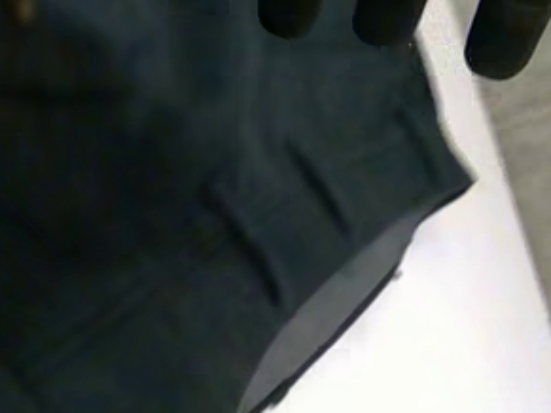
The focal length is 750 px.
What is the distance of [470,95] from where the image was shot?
2.291 feet

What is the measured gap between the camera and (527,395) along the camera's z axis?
0.54 meters

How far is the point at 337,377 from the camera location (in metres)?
0.33

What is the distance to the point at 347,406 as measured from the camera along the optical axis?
0.32 m

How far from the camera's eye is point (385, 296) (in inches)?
15.67

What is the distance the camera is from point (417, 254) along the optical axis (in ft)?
1.50

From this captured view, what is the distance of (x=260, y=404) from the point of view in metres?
0.26

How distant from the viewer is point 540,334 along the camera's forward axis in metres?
0.63
